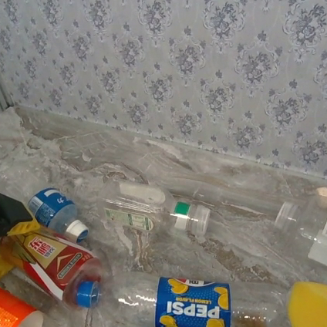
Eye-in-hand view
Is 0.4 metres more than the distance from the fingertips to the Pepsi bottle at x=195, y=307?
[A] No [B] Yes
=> [B] Yes
